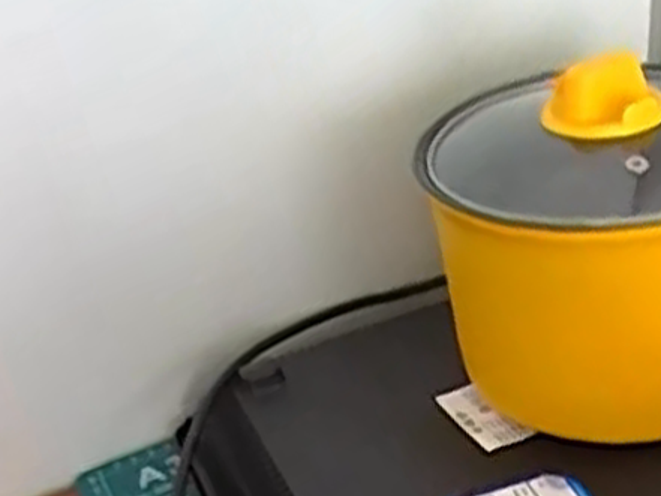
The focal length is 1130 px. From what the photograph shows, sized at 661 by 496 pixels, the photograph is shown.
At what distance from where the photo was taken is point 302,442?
23.52 inches

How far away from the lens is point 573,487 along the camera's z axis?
48.3 cm

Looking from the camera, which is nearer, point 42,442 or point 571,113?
point 571,113

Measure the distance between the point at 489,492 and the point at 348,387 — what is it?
0.134 metres

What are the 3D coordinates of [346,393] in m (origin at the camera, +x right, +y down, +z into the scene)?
(0.009, 0.079, 0.611)

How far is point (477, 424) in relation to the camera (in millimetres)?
550

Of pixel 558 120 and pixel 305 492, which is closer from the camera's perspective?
pixel 558 120

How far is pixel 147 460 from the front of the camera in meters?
0.664

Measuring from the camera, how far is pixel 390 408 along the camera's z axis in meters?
0.615

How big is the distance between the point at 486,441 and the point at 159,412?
22.8cm

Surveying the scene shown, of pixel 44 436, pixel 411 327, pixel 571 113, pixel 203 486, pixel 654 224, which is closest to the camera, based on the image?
pixel 654 224

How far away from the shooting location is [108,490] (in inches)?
25.15

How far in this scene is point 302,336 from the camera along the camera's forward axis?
2.168 ft

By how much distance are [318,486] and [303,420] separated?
0.035 m

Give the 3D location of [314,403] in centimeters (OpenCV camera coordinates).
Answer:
(-0.9, 8.4, 60.7)

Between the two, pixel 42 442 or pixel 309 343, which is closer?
pixel 309 343

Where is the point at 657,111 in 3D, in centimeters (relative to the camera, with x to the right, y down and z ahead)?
(14.1, -5.9, 48.1)

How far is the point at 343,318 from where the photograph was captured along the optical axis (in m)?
0.672

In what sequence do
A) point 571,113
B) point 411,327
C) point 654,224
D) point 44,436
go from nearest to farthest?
point 654,224
point 571,113
point 411,327
point 44,436

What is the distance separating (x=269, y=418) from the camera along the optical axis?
588 mm

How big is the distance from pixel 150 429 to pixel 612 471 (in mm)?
302

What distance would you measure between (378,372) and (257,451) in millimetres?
96

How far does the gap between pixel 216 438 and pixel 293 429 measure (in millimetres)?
49
